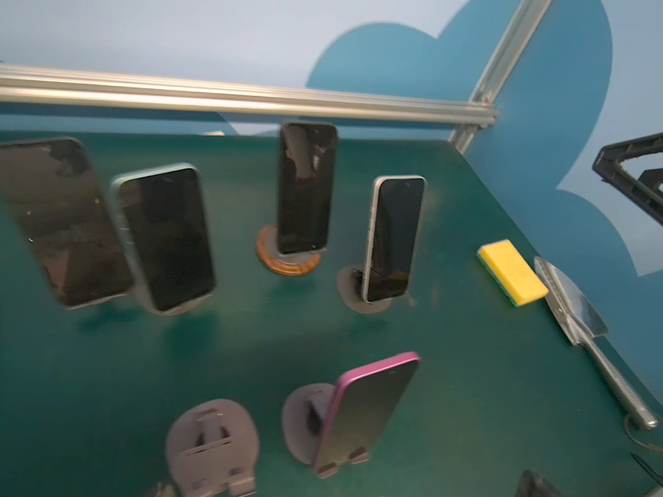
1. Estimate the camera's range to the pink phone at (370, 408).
274 millimetres
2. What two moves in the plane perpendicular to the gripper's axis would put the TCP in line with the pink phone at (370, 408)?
Right by 24 millimetres and down by 111 millimetres
